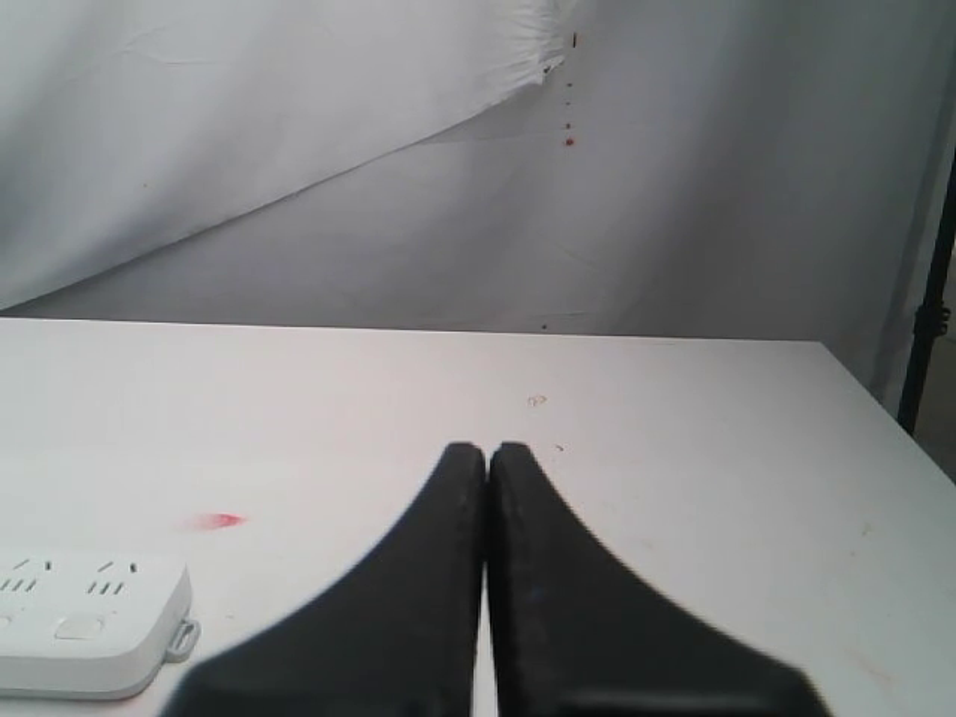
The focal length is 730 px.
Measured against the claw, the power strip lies left.
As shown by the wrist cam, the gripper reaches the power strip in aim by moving down.
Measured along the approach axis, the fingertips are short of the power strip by 17.9 cm.
